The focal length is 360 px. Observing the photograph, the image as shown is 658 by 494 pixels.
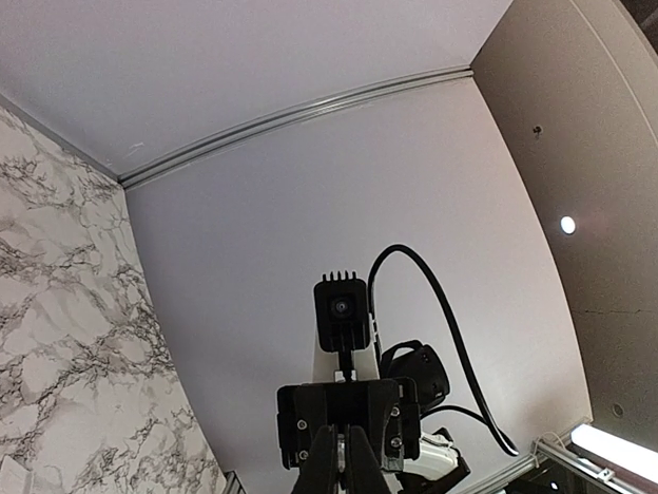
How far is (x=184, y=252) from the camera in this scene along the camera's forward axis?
0.751 metres

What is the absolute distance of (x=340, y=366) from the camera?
246 millimetres

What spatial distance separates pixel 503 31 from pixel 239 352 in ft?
7.761

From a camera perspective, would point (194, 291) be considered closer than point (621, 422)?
Yes

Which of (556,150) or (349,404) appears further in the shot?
(556,150)

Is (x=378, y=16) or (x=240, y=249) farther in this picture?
(x=240, y=249)

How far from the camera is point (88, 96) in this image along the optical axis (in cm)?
45.7

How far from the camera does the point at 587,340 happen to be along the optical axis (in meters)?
1.977

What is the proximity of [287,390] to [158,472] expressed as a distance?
38.4 cm

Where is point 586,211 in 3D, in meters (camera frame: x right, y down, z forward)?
(1.532, -0.222, 1.731)

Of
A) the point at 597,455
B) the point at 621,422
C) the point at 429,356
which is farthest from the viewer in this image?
the point at 621,422

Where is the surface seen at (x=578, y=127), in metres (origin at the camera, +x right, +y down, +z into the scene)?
(1.380, -0.678, 1.569)

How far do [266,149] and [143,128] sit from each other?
0.286 meters

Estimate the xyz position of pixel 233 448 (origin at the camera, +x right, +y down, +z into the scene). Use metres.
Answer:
(-0.216, 0.446, 0.689)

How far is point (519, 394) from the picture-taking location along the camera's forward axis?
0.737 meters

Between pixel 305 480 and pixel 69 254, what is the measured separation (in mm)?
538

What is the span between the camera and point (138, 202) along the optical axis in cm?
76.4

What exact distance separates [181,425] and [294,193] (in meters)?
0.541

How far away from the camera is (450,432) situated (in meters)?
0.720

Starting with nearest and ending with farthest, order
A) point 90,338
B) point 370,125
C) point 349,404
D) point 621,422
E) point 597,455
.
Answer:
point 349,404, point 90,338, point 597,455, point 370,125, point 621,422

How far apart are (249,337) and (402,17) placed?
2.346ft

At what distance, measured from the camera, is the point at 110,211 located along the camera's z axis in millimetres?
622

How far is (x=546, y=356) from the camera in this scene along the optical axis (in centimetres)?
75.3
